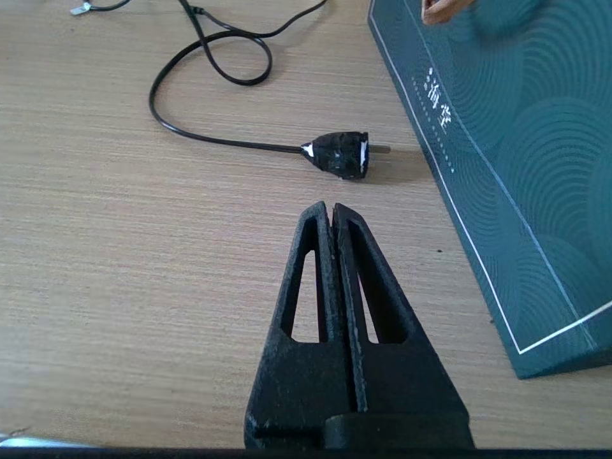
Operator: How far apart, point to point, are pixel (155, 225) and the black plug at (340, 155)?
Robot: 122 mm
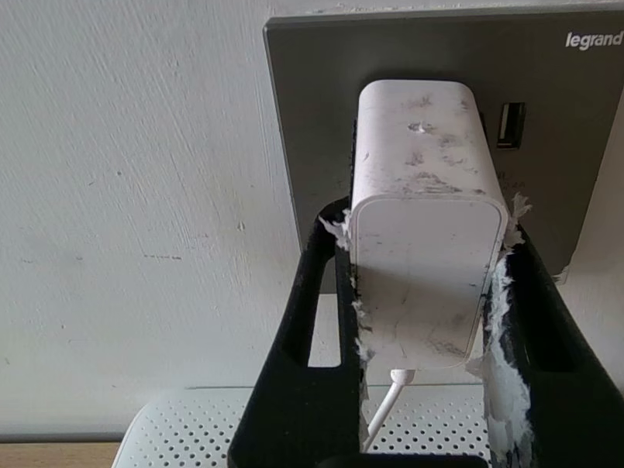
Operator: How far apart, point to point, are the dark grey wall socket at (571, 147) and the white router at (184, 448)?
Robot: 179 mm
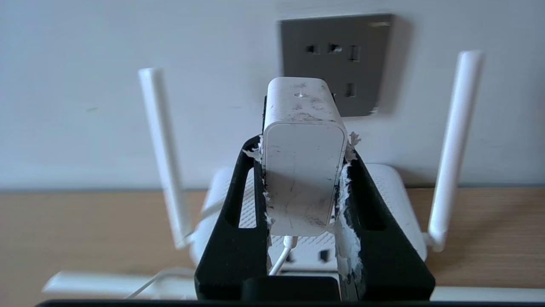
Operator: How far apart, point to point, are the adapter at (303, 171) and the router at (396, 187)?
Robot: 192 mm
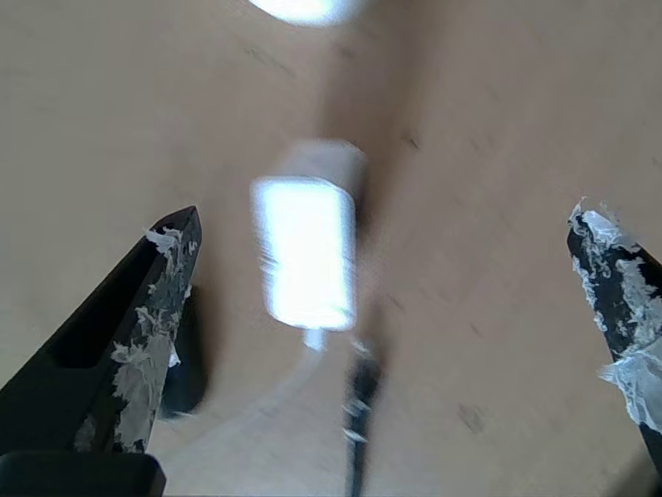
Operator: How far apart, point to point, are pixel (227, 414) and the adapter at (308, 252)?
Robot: 122 mm
